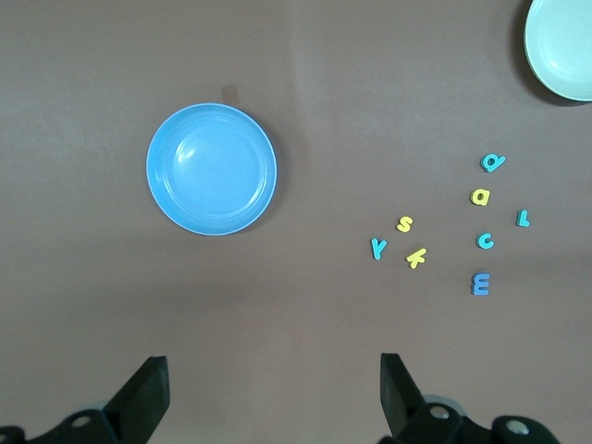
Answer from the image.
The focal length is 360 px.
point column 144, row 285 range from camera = 59.8 centimeters
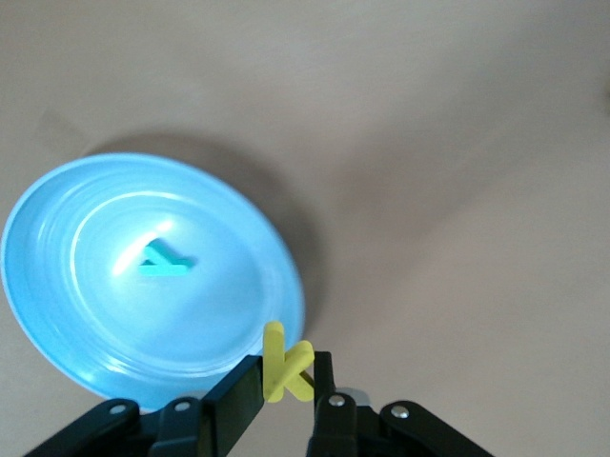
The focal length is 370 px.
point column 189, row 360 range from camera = 28.4 centimeters
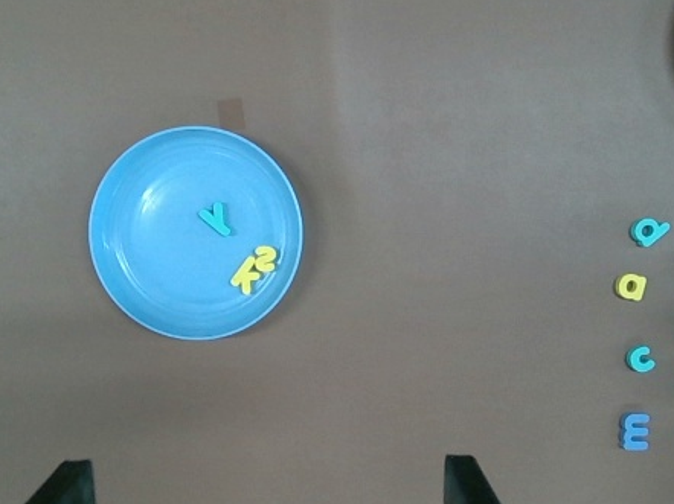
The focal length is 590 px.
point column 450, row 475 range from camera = 14.4 centimeters
